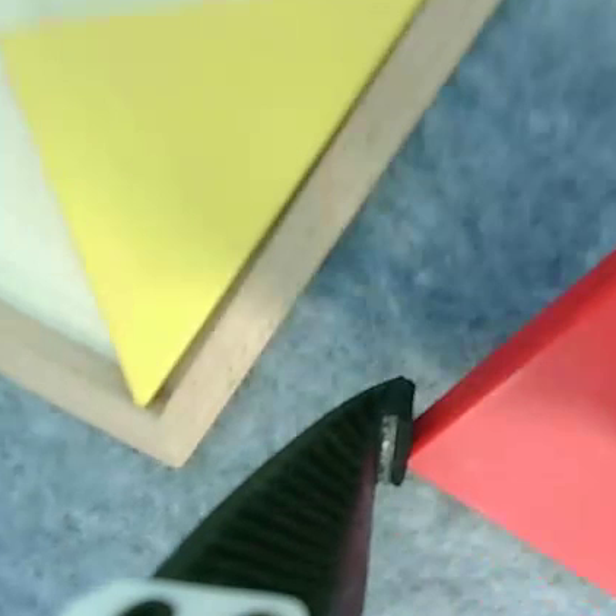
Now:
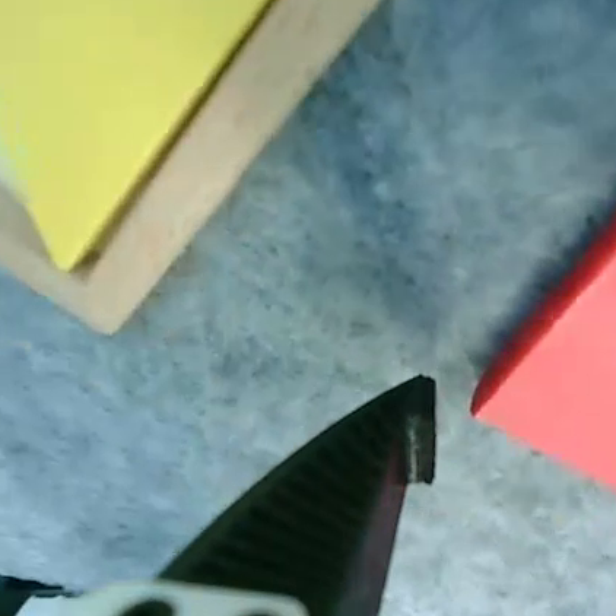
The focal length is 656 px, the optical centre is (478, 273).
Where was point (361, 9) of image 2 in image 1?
[405, 131]
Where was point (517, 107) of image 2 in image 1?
[526, 192]
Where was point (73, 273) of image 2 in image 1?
[149, 409]
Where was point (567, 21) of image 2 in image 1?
[554, 121]
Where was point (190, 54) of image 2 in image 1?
[268, 188]
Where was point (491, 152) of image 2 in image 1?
[509, 232]
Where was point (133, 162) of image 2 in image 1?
[215, 289]
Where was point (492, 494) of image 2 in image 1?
[551, 572]
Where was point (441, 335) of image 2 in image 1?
hidden
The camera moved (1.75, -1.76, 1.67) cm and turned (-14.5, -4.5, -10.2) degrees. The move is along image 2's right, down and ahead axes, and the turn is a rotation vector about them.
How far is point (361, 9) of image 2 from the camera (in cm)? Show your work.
Match in image 1: (405, 131)
Lens distortion: small
Corrected for the turn = (405, 131) rotated by (14.5, 4.5, 10.2) degrees = (497, -63)
Disparity in x = 497 - 361 = 136 px
Pixels from centre = 497 - 478 = 19 px
Depth = (focal length * move right - pixels from centre * move ahead) / disparity = (656 * 1.75 - 19 * 1.67) / 136 = (1148 - 31.73) / 136 = 1116.27 / 136 = 8.2 cm
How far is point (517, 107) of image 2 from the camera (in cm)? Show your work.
Match in image 1: (526, 192)
Lens distortion: small
Corrected for the turn = (526, 192) rotated by (14.5, 4.5, 10.2) degrees = (613, 29)
Disparity in x = 613 - 517 = 96 px
Pixels from centre = 613 - 478 = 135 px
Depth = (focal length * move right - pixels from centre * move ahead) / disparity = (656 * 1.75 - 135 * 1.67) / 96 = (1148 - 225.45) / 96 = 922.55 / 96 = 9.6 cm
